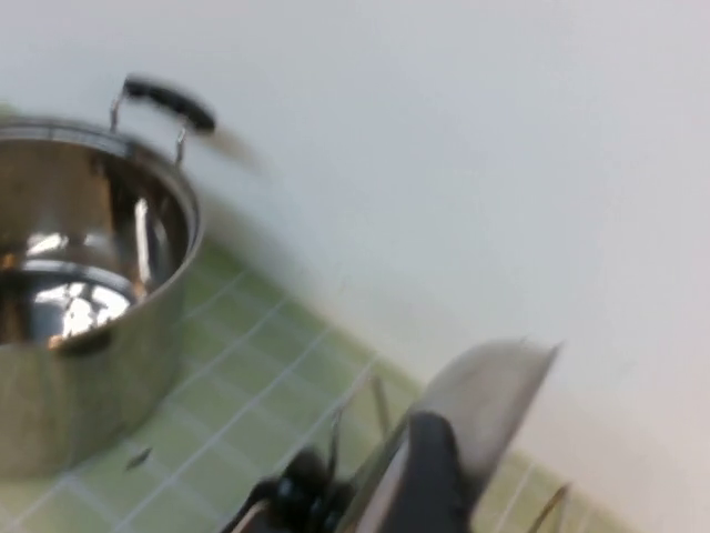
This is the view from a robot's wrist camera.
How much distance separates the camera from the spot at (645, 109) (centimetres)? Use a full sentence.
The z-distance from the camera to the spot at (645, 109) is 36.4 cm.

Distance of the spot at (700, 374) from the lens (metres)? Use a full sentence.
The spot at (700, 374) has a depth from the camera of 0.408 m.

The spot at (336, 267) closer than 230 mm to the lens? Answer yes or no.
no

